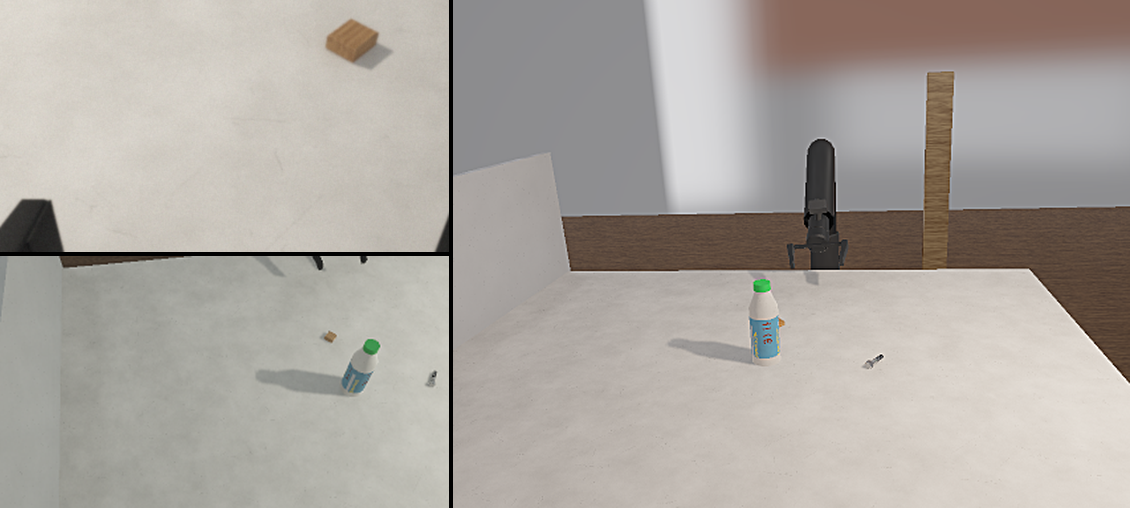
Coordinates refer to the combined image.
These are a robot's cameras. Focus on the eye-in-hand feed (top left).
Say how far the tool tip is from the block near 351,41. (in cm)
Answer: 18.3 centimeters
